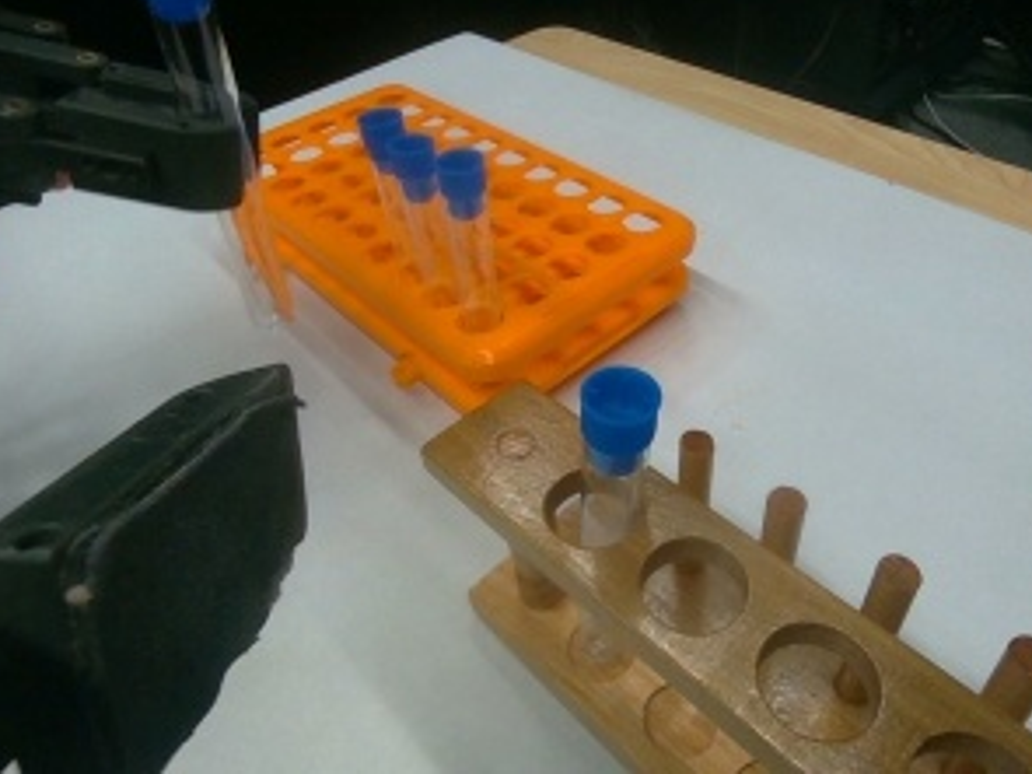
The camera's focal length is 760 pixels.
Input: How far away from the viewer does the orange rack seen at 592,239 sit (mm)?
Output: About 324 mm.
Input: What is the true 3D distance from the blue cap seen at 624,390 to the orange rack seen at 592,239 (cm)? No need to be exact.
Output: About 18 cm.
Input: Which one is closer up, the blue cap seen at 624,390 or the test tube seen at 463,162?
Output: The blue cap.
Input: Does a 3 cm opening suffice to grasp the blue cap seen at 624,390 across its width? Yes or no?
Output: Yes.
